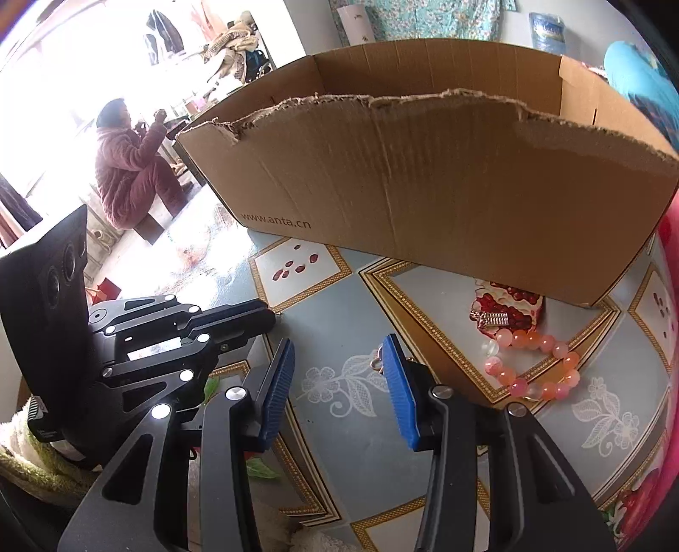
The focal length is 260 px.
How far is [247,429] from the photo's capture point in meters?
0.06

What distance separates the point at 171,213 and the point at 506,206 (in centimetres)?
148.7

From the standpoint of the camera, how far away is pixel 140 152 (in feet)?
2.90

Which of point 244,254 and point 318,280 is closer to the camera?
point 318,280

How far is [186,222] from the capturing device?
291 millimetres

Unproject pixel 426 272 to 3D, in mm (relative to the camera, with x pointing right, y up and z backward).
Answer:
(57, 5, -158)

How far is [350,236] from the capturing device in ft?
0.56

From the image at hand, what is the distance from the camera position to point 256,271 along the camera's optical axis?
0.20 metres

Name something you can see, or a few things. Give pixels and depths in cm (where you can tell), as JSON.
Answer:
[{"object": "person", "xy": [131, 170], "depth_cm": 90.9}, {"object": "silver clip", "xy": [495, 319], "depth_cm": 12.7}, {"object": "pink-orange bead bracelet", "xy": [536, 367]}, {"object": "open cardboard box", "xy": [425, 178], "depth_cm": 10.3}]

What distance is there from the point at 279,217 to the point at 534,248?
0.558ft

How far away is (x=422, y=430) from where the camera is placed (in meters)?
0.06

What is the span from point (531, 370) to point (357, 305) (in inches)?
4.40

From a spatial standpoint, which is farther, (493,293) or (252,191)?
(252,191)

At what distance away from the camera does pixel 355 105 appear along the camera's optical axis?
84 mm

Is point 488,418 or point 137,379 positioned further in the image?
point 137,379

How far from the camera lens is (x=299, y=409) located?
0.13m

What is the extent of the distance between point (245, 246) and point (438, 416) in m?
0.21

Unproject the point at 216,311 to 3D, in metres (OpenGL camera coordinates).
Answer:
(-0.075, -0.019, -0.150)
